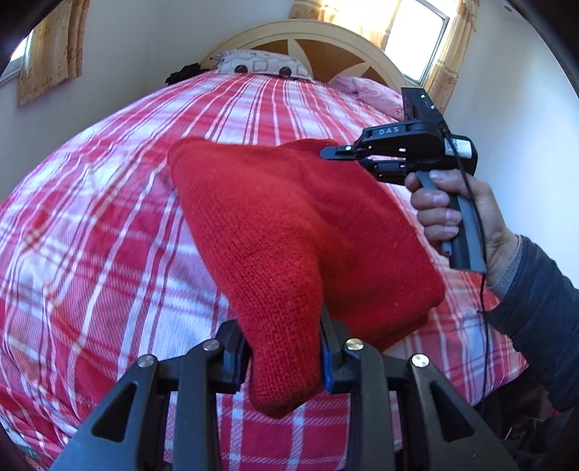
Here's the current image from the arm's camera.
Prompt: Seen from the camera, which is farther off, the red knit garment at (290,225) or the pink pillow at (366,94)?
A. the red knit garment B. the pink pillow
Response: B. the pink pillow

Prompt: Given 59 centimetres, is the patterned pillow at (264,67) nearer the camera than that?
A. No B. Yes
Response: A. No

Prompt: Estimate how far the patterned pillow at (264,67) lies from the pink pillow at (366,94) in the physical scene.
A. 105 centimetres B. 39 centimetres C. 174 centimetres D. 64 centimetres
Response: D. 64 centimetres

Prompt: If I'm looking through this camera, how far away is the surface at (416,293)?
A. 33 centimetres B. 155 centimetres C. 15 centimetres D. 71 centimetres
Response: C. 15 centimetres

